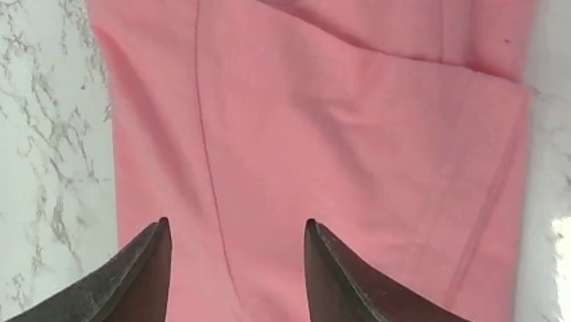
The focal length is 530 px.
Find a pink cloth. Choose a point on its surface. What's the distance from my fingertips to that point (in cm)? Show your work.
Where the fingertips would meet: pixel (236, 238), depth ≈ 14.9 cm
Pink cloth: pixel (321, 68), depth ≈ 27.0 cm
Forward = object depth − fingertip depth = 27.0 − 14.9 = 12.1 cm
Right of the fingertips ≈ 4.2 cm
Down from the fingertips ≈ -7.0 cm
Total distance = √(forward² + right² + down²) = √(12.1² + 4.2² + (-7.0)²) = 14.6 cm
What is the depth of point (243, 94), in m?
0.291
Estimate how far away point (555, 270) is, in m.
0.233
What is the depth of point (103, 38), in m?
0.326
